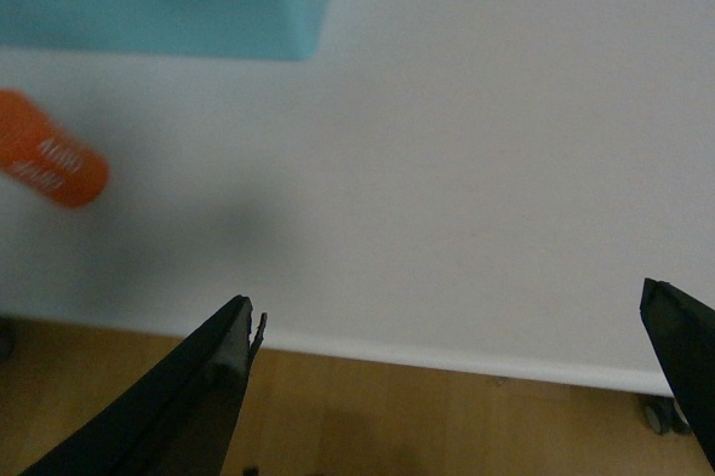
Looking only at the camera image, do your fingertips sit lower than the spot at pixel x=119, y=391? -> No
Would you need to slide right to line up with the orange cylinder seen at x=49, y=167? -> No
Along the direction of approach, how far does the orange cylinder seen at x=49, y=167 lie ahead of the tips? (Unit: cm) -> 20.0
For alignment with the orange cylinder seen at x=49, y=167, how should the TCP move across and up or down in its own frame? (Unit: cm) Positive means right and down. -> [-22.9, 7.3]
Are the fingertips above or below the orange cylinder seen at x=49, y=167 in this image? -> Below
